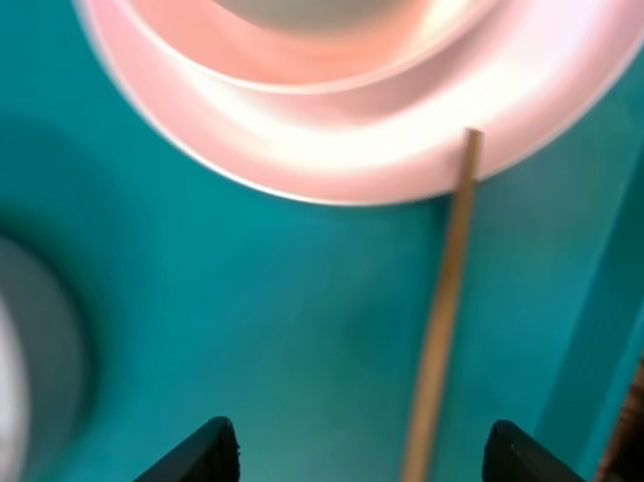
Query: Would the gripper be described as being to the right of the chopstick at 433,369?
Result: no
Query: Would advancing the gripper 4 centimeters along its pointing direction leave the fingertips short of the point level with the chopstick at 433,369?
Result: yes
